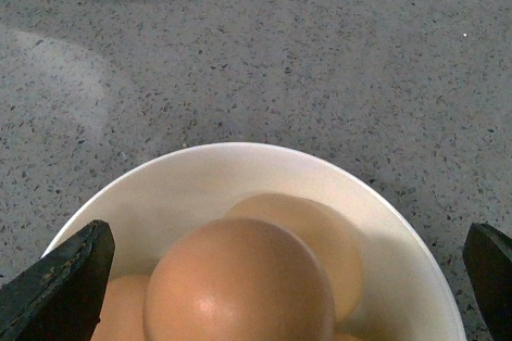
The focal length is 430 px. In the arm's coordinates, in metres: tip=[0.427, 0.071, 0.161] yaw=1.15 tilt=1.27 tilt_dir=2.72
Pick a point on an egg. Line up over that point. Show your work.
Egg: pixel (239, 308)
Going straight down, the gripper lands at: (280, 234)
Gap right in the picture ≈ -0.009 m
Gap up in the picture ≈ -0.021 m
Picture right, in the arm's axes = (cos(yaw), sin(yaw)) = (cos(1.15), sin(1.15)) = (0.408, 0.913)
Picture up, in the arm's axes = (-sin(yaw), cos(yaw)) = (-0.913, 0.408)
Move = gap right * picture right + gap up * picture up = -0.009 * (0.408, 0.913) + (-0.021) * (-0.913, 0.408) = (0.016, -0.017) m
Target = tip + move = (0.427, 0.071) + (0.016, -0.017) = (0.443, 0.054) m
Distance to move = sqrt(0.016^2 + (-0.017)^2) = 0.023 m
Lined up already (within 0.02 m)? 0.023 >= 0.02, so no
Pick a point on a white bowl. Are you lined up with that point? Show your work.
White bowl: pixel (409, 316)
Going straight down, the gripper lands at: (280, 234)
Gap right in the picture ≈ 0.039 m
Gap up in the picture ≈ -0.004 m
Picture right, in the arm's axes = (cos(yaw), sin(yaw)) = (cos(1.15), sin(1.15)) = (0.408, 0.913)
Picture up, in the arm's axes = (-sin(yaw), cos(yaw)) = (-0.913, 0.408)
Move = gap right * picture right + gap up * picture up = 0.039 * (0.408, 0.913) + (-0.004) * (-0.913, 0.408) = (0.020, 0.034) m
Target = tip + move = (0.427, 0.071) + (0.020, 0.034) = (0.447, 0.105) m
Distance to move = sqrt(0.020^2 + 0.034^2) = 0.039 m
Lined up (within 0.02 m)? 0.039 >= 0.02, so no
